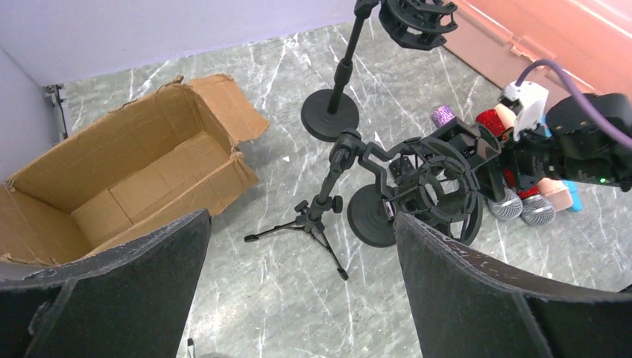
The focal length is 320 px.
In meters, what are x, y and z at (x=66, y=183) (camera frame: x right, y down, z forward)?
(-0.341, 0.004, 0.437)

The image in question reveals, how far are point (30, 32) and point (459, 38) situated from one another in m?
0.77

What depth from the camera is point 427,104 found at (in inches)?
25.84

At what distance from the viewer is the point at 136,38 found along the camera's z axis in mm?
559

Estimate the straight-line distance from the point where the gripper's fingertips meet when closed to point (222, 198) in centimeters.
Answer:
30.7

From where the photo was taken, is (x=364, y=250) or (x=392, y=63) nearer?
(x=364, y=250)

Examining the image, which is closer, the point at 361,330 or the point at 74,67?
the point at 361,330

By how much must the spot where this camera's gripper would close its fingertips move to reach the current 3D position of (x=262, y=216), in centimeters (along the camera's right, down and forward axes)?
(-8.0, 4.1, 37.8)

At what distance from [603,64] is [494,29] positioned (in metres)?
0.19

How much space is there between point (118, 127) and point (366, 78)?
457 mm

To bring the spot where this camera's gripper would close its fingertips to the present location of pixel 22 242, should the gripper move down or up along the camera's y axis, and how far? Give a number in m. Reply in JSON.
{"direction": "down", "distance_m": 0.044}

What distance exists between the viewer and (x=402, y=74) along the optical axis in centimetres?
67.7

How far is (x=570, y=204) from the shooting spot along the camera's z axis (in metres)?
0.57

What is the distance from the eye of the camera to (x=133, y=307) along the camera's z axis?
8.7 centimetres

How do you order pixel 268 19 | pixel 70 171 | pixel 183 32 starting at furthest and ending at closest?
1. pixel 268 19
2. pixel 183 32
3. pixel 70 171

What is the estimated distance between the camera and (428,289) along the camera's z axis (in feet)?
0.35

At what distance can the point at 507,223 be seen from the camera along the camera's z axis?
0.58m

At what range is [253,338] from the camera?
461 mm

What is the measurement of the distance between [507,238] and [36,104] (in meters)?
0.84

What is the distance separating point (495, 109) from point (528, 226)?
242mm

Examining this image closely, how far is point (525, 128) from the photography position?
0.45 m

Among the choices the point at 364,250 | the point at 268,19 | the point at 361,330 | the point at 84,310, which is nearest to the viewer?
the point at 84,310

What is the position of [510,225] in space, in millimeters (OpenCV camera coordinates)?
(356, 81, 581)

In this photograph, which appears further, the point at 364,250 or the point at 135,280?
the point at 364,250

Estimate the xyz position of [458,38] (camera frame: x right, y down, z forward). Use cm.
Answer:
(30.4, -30.2, 67.6)

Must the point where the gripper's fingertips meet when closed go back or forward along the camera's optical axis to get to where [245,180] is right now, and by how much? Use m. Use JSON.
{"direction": "forward", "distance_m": 0.295}

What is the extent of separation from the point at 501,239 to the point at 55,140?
79.5 cm
